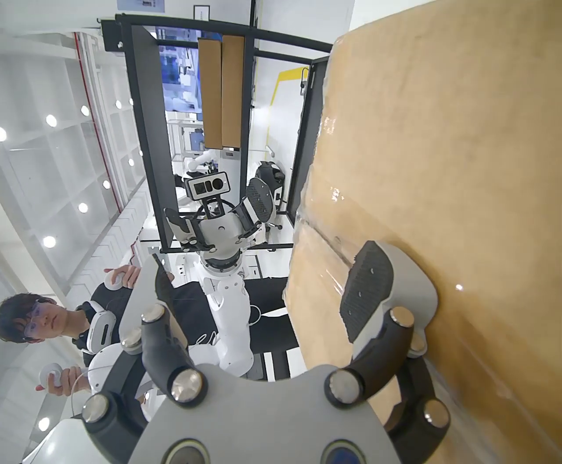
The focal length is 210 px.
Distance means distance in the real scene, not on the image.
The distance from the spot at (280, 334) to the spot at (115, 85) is 230 in.
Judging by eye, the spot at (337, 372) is 2 in from the camera.
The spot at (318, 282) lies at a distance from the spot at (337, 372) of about 5 in.
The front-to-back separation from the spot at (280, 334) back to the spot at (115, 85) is 128 in.
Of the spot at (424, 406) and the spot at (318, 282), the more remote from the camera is the spot at (318, 282).
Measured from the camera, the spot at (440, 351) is 3 in away.
